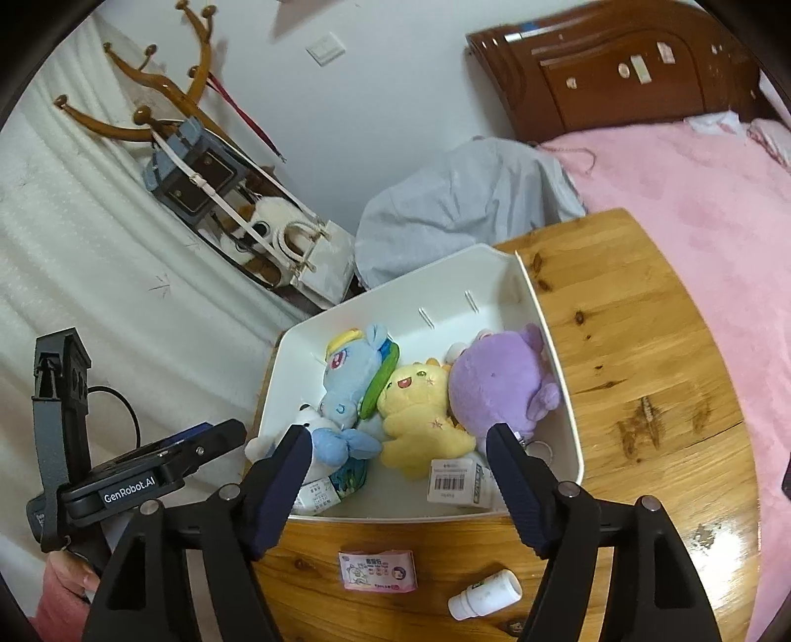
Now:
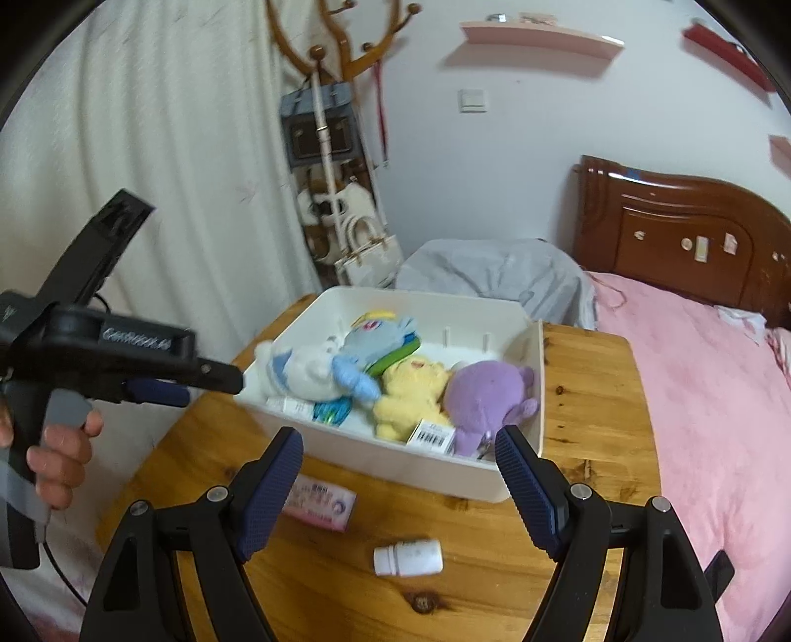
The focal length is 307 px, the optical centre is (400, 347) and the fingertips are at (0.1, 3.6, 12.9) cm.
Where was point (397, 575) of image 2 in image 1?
[478, 616]
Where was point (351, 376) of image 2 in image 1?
[337, 449]
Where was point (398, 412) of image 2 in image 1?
[408, 456]
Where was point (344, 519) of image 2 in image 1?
[410, 580]
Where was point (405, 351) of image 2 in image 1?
[387, 369]
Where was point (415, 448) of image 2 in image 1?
[437, 502]
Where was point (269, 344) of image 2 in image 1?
[256, 441]
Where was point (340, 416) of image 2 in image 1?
[360, 473]
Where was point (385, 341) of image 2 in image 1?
[361, 369]
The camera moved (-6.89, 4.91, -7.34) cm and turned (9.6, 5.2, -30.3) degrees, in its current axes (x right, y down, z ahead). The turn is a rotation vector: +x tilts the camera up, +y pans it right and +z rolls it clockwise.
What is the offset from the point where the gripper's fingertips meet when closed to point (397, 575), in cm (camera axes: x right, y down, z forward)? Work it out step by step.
Same point in image 1: (478, 616)
Lens distortion: too large to triangulate
Estimated depth ≈ 21.1 cm
Right of the camera ≈ -0.3 cm
Down from the camera ≈ 19.7 cm
From the fingertips = (right, down, depth) - fingertips = (-0.3, 19.7, 21.1) - (0.1, 3.6, 12.9) = (-0.4, 16.1, 8.2) cm
Between the fingers? no
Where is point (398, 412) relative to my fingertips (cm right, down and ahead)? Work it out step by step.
Same point in image 1: (408, 456)
Lens distortion: small
Corrected for the turn = (408, 456) rotated by (-9.6, -5.2, 30.3) degrees = (306, 498)
Parallax in x = 306 - 398 = -92 px
Pixels from centre = 306 - 400 = -94 px
Depth = (focal length · move right - pixels from centre · move ahead) / parallax = (307 · (-6.89) - (-94) · (-7.34)) / (-92) = (-2115.23 - 689.96) / (-92) = -2805.19 / (-92) = 30.5 cm
Right of the camera = (x - centre x) · depth / focal length = (398 - 400) · 30.5 / 307 = -0.2 cm
Down from the camera = (y - centre y) · depth / focal length = (412 - 347) · 30.5 / 307 = 6.5 cm
From the fingertips = (right, down, depth) - fingertips = (-0.2, 6.5, 30.5) - (0.1, 3.6, 12.9) = (-0.3, 2.9, 17.6) cm
Between the fingers? no
